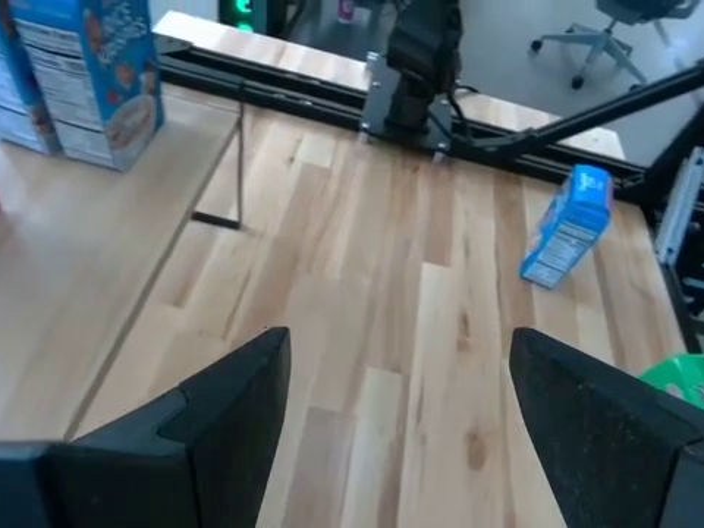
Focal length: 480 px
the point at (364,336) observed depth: 47 centimetres
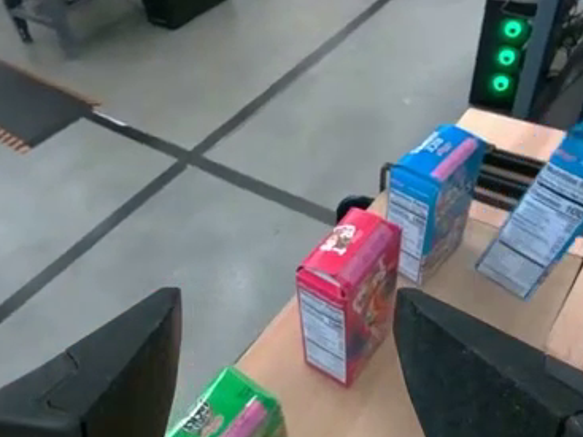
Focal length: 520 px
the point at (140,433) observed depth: 8 centimetres
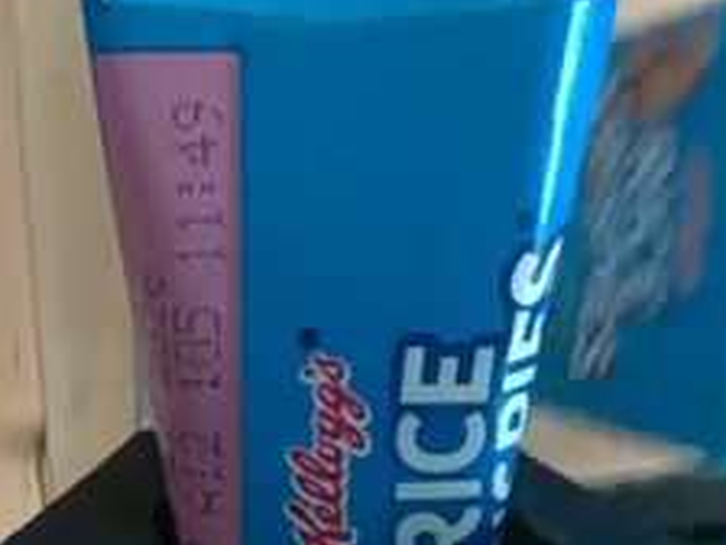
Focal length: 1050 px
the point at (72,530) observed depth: 8 centimetres
